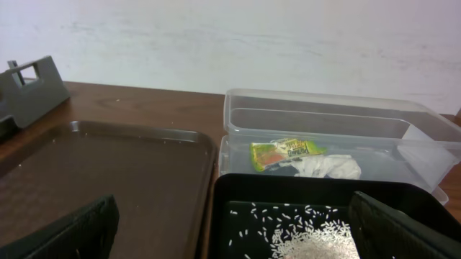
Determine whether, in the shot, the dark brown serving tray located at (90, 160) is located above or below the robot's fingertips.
above
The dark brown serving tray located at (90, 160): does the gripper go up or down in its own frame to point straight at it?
down
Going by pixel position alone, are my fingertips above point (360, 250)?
yes
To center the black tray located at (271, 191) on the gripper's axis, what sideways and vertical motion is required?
right by 5.6 cm; down by 13.4 cm
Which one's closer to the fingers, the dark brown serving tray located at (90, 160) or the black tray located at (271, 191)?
the black tray
